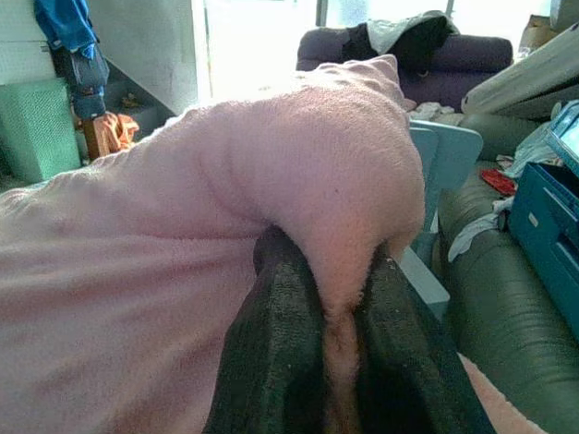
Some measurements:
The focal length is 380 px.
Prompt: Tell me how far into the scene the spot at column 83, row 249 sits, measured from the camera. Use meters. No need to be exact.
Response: 0.13 m

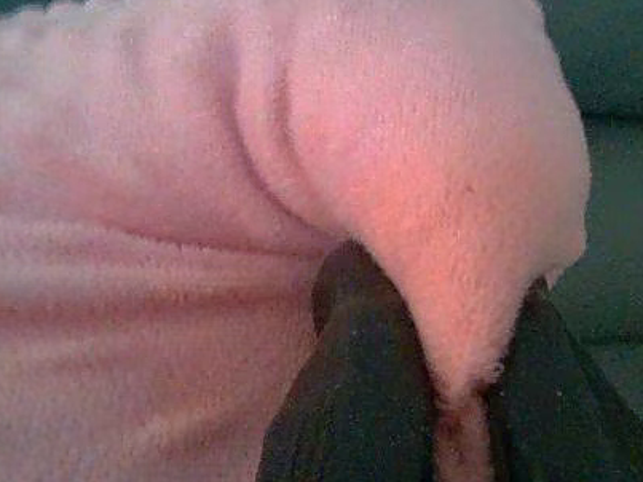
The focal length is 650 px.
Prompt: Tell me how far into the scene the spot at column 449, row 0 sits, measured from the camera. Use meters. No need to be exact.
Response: 0.10 m

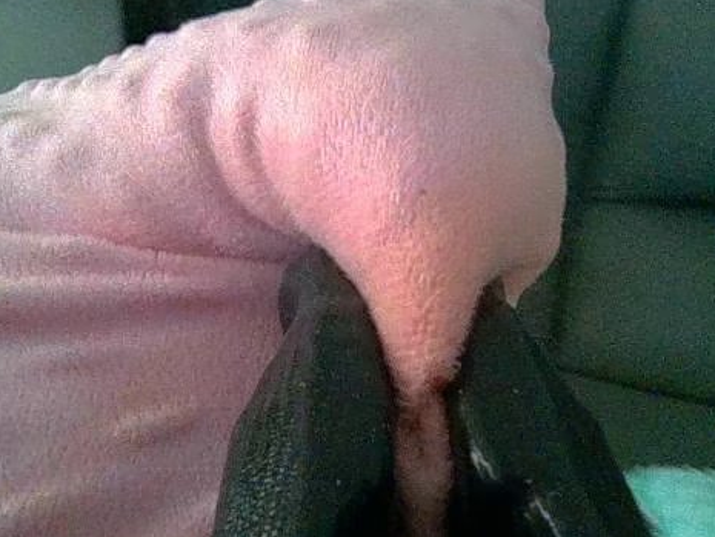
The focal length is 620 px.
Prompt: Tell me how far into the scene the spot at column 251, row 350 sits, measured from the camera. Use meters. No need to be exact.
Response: 0.11 m

